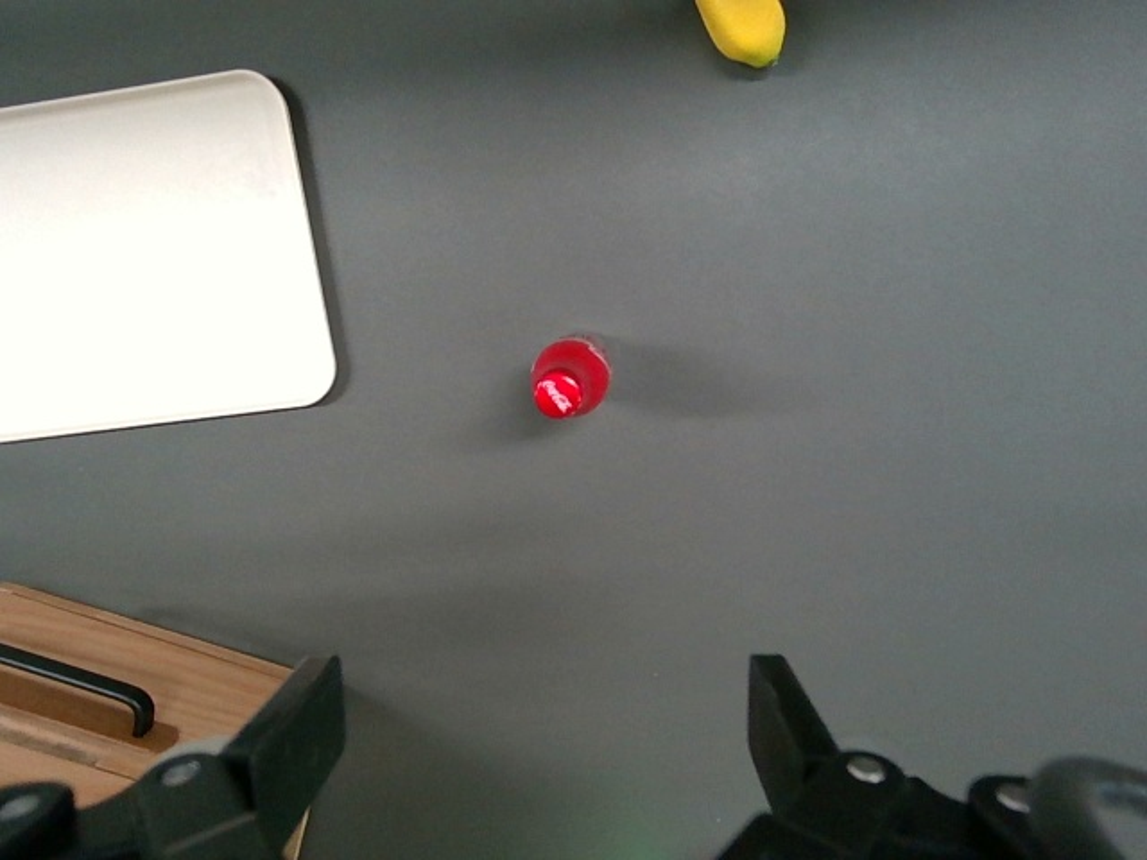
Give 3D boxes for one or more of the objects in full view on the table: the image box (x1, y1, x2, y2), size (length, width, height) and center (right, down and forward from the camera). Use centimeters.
red bottle: [530, 333, 611, 419], [4.4, 4.2, 17.6], [0.2, -4.3, 48.1] cm

